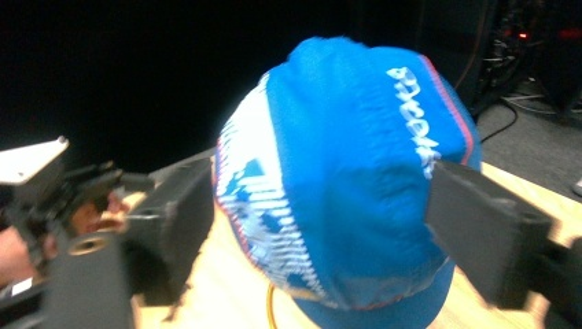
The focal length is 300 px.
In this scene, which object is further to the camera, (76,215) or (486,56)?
(486,56)

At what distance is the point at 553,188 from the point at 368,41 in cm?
96.4

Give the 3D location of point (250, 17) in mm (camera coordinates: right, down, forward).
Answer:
(-135, -512, 1024)

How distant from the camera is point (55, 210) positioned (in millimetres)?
303

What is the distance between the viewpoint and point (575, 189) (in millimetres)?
1102

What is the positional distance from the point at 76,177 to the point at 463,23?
1.405m

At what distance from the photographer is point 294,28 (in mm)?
1180

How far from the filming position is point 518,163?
1.272 metres

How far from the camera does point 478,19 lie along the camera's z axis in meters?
1.157

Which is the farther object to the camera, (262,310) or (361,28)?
(361,28)

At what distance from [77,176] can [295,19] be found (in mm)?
1047

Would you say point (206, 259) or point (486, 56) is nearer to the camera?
point (206, 259)

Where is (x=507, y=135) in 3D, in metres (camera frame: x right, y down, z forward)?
(1.059, -0.147, 1.438)

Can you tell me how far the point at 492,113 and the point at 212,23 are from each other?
150.6 cm

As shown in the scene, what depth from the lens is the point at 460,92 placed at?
54.18 inches

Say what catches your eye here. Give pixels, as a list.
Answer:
- cap (343, 185)

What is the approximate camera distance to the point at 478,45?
1.199 m

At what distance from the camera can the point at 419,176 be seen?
0.114 metres
